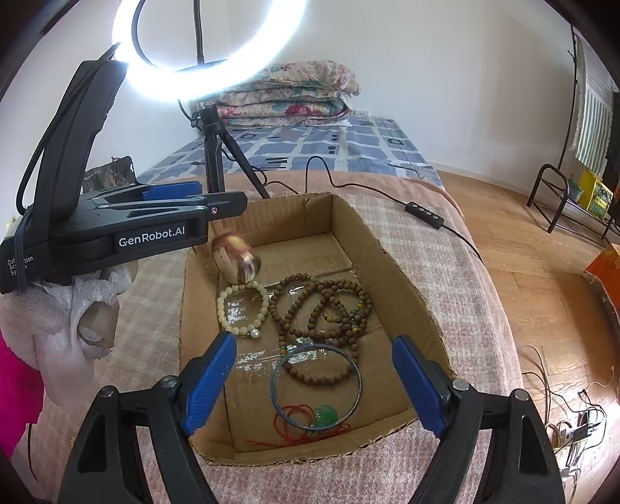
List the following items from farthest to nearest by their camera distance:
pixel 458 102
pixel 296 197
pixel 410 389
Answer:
pixel 458 102, pixel 296 197, pixel 410 389

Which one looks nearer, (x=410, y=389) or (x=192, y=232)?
(x=410, y=389)

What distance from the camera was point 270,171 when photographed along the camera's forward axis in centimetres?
49.6

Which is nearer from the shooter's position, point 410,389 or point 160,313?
point 410,389

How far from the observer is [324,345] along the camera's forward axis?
20.2 cm

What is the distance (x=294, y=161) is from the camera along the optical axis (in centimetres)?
58.0

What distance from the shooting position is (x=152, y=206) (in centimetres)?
9.8

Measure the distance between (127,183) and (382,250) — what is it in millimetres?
419

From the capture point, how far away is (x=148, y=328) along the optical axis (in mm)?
221

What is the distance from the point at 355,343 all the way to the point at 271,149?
2.234 feet

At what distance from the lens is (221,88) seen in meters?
0.214

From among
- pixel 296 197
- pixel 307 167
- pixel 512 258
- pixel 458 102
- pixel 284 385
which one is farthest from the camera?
pixel 458 102

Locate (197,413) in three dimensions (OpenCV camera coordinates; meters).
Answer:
(-0.039, 0.049, 0.064)

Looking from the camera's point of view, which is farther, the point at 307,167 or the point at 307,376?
the point at 307,167

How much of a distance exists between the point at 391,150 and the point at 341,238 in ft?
1.909

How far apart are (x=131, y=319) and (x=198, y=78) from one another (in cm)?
30.7

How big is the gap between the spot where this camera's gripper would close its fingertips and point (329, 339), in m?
0.083

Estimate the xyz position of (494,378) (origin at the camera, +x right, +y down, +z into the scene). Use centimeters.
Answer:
(17.9, 10.7, 16.4)

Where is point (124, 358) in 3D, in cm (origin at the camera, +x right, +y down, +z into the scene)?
(-20.9, 9.9, 19.1)

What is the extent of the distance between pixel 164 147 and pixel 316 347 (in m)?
1.044

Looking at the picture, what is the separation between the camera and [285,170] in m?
0.495

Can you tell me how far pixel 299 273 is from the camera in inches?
10.34

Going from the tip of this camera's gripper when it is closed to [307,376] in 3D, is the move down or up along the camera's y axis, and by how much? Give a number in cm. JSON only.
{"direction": "down", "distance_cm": 5.0}

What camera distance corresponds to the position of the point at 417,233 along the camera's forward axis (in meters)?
0.323

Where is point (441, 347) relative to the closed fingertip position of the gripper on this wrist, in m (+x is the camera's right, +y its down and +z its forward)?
(0.087, 0.016, 0.008)

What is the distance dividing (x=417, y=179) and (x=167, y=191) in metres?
0.527

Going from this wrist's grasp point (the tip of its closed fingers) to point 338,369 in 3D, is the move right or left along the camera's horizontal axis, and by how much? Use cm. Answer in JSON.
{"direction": "right", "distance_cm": 2.2}
